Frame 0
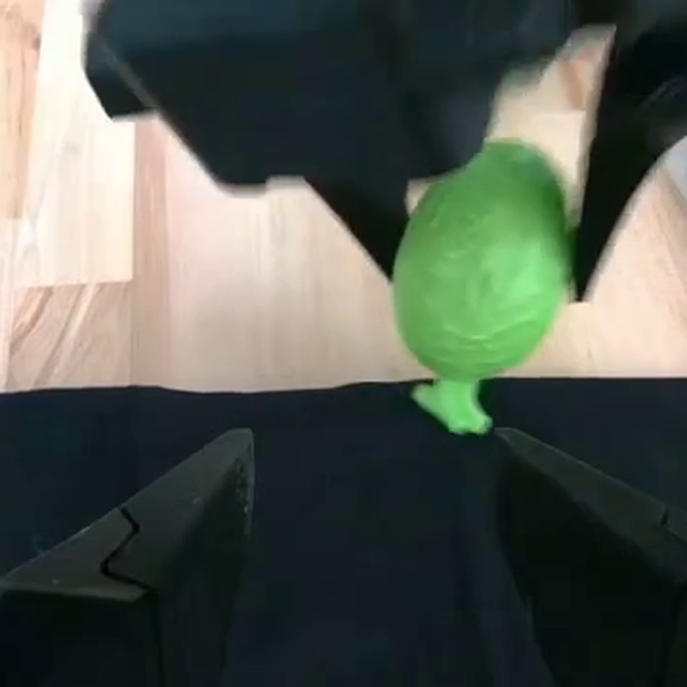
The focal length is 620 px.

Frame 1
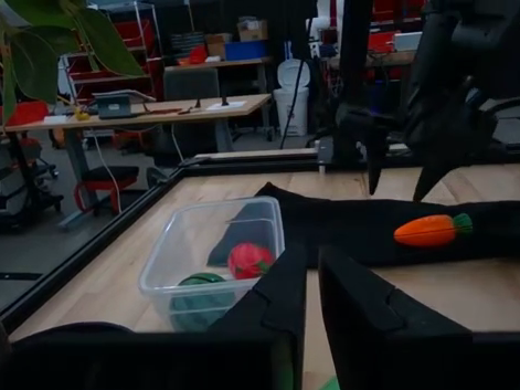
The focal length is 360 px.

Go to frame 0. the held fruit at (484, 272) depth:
6.2 in.
